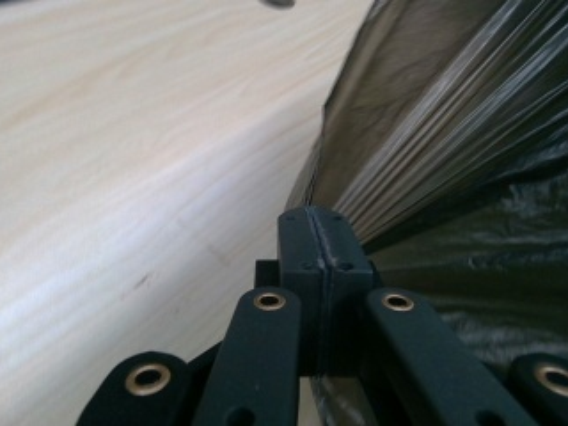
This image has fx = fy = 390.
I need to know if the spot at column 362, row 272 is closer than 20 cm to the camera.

Yes.

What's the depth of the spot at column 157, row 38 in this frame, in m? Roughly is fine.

0.34

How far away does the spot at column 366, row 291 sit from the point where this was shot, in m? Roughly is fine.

0.08

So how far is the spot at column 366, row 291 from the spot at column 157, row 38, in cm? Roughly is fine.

34

